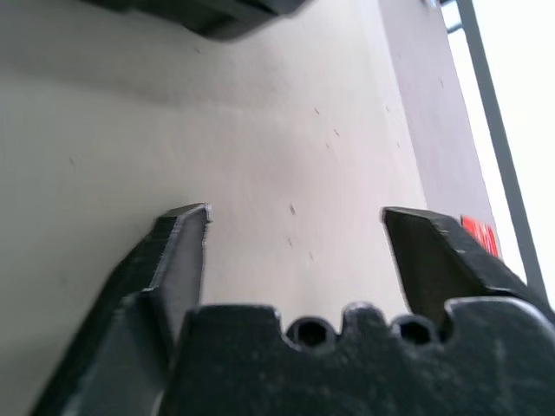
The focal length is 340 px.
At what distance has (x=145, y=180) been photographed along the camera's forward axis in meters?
0.098

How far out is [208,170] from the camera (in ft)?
0.389

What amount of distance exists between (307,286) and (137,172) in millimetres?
85

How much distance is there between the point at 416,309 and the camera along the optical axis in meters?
0.088

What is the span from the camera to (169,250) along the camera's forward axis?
2.76 inches

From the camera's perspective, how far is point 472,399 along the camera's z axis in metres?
0.043

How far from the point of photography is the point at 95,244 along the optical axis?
0.083 m

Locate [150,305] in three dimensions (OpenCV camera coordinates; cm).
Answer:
(-2.3, 1.8, 6.3)

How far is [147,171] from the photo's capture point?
0.100 metres

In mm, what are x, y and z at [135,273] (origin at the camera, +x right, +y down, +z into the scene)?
(-26, 13, 64)

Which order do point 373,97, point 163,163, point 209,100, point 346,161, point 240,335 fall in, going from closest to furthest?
point 240,335 < point 163,163 < point 209,100 < point 346,161 < point 373,97

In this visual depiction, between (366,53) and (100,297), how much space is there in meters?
0.278

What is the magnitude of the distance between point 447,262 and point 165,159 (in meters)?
0.082

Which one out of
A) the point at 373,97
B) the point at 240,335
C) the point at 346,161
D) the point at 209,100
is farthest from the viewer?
the point at 373,97

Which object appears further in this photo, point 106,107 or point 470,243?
point 106,107

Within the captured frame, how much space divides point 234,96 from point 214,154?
0.031 metres

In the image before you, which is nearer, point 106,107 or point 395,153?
point 106,107

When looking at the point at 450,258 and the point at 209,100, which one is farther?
the point at 209,100

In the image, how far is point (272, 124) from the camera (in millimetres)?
156

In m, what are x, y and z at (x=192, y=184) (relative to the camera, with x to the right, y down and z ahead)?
(-0.026, -0.007, 0.112)

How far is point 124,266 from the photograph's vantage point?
0.219 feet
